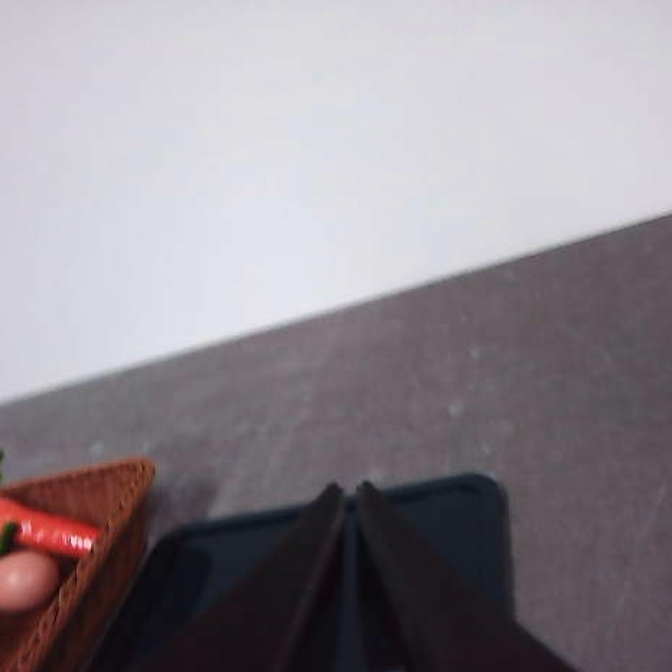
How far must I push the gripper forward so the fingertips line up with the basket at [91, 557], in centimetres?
24.6

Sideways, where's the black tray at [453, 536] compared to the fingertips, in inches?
2.6 to the right

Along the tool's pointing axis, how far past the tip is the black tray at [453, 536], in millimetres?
235

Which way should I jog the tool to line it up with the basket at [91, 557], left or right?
left

